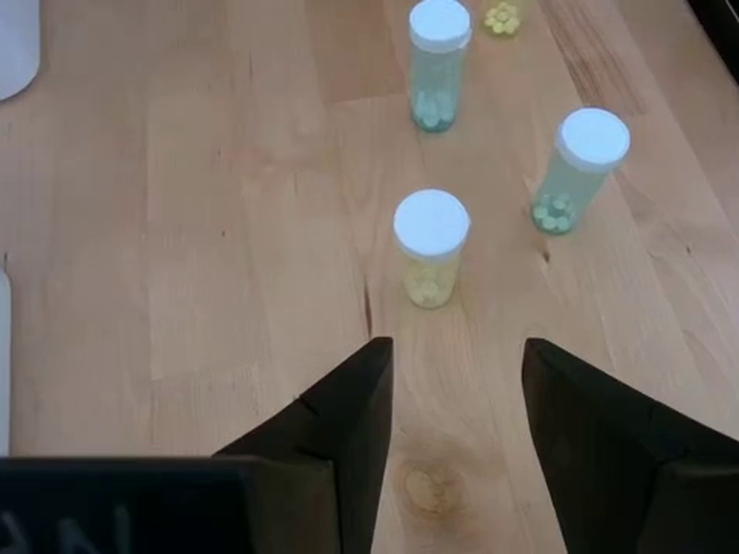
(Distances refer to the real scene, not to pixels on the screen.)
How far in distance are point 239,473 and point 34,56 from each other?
35.6 centimetres

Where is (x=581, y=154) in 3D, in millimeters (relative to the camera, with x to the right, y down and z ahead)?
(82, -48, 188)

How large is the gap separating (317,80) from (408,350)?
0.172m

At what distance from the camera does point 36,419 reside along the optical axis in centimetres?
22.3

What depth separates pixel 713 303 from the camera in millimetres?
227

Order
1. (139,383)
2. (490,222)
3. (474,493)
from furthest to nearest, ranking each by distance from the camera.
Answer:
1. (490,222)
2. (139,383)
3. (474,493)

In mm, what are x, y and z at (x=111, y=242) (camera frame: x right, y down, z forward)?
(-128, -17, 259)

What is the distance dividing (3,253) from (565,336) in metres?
0.275

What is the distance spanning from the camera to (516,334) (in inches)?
8.91

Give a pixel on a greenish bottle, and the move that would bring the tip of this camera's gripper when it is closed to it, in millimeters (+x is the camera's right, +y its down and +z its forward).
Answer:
(582, 166), offset (65, -64, 82)

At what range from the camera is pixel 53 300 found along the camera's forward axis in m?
0.247

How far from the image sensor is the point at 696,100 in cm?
27.9

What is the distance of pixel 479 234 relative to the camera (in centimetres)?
24.9

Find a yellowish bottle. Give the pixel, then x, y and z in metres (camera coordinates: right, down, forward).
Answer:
(431,245), at (0.022, -0.011, 0.177)

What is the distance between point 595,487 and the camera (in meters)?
0.068

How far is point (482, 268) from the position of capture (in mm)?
241

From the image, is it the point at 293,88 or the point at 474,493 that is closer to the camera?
the point at 474,493

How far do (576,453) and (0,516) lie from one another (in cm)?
6.9

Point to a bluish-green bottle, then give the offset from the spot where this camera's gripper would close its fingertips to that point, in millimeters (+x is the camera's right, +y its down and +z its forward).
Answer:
(439,65), offset (13, -119, 123)

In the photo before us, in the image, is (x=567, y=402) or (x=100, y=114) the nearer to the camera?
(x=567, y=402)
